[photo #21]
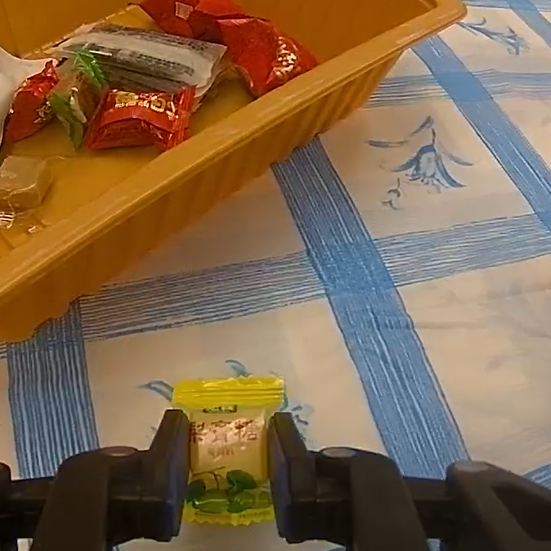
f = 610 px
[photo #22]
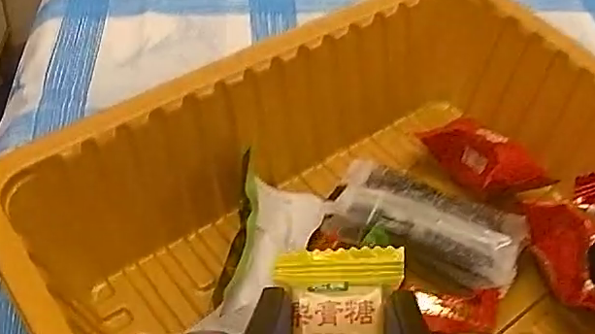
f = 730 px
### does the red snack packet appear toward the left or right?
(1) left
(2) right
2

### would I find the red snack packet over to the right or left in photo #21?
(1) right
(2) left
2

